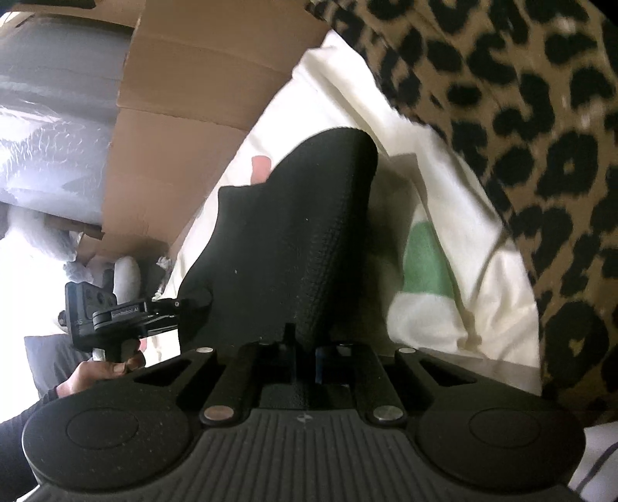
I want the one farther from the camera, the point at (106,107) or the point at (160,296).
=> point at (160,296)
Given 20 centimetres, is the point at (362,145) nearer the camera than that? Write 1 for yes and 0 for no.
=> 1
If you stretched a string from the point at (467,44) straight to the point at (545,171), how long would it be (centimeters)? A rough figure will do.
=> 6
What's the distance from my viewpoint to the point at (467,44) (centimeters)? A rough figure will do.
=> 7
the depth at the point at (149,304) (centimeters)? A rough figure will do.
=> 26
Between the point at (149,304) and the point at (362,145), how far is it (centimeters)? A rough figure will do.
=> 25
